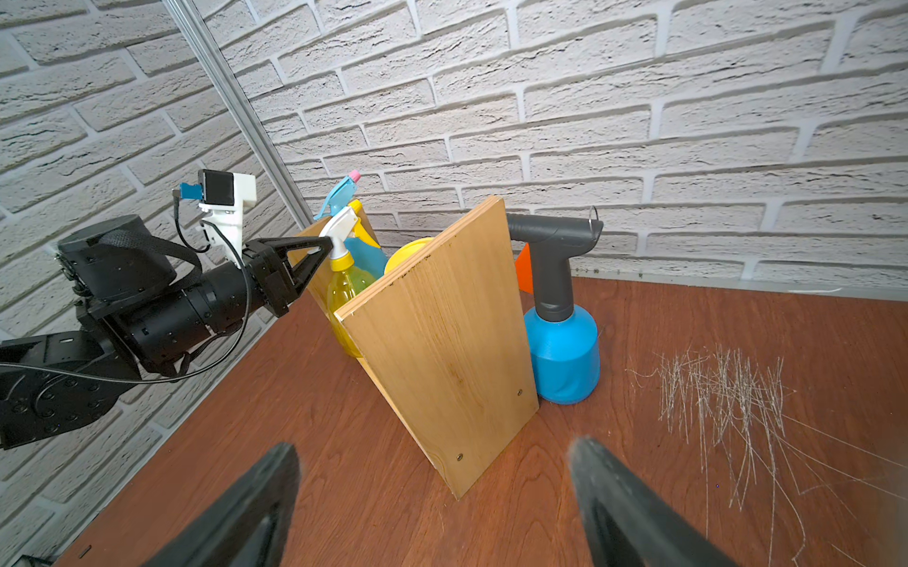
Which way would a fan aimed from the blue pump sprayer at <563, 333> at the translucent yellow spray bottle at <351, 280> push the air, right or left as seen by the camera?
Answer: left
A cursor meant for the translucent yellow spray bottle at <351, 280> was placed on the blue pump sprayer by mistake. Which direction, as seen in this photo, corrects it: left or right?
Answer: left
